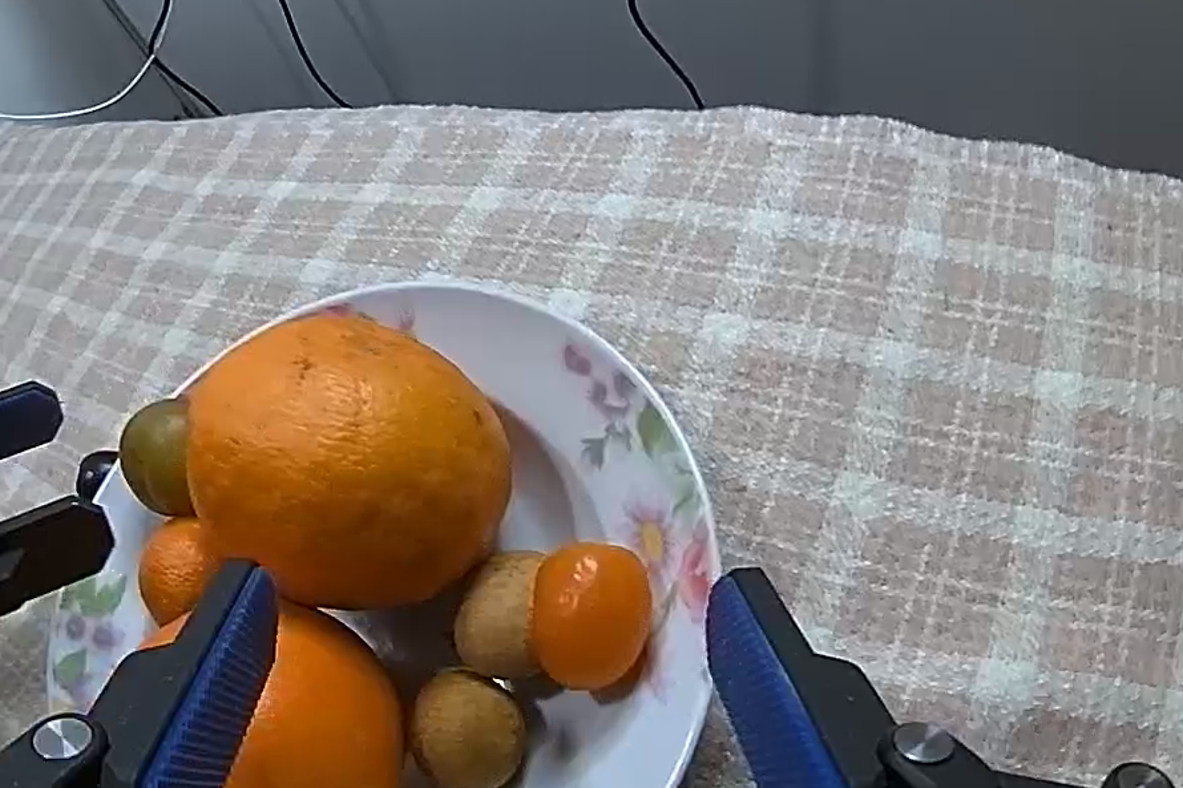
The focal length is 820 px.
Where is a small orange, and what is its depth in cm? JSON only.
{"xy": [593, 599], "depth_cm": 14.6}
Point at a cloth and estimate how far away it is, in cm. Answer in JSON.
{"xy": [1125, 468], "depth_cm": 15.1}
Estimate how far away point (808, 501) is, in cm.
18.1
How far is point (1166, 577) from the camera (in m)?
0.134
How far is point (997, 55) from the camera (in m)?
0.320
